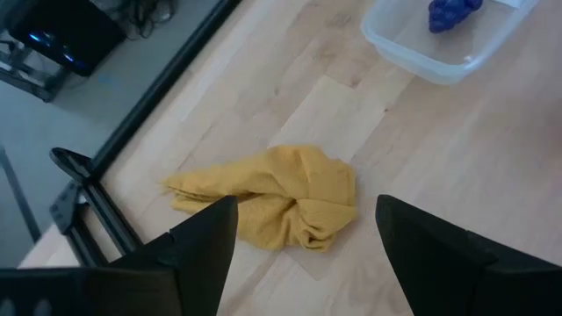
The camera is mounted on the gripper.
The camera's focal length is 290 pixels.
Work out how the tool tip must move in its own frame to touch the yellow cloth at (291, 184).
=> 0.3 centimeters left / 5.2 centimeters down / 13.5 centimeters forward
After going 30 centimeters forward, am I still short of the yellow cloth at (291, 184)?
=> No
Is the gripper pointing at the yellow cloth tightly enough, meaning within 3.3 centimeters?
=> No
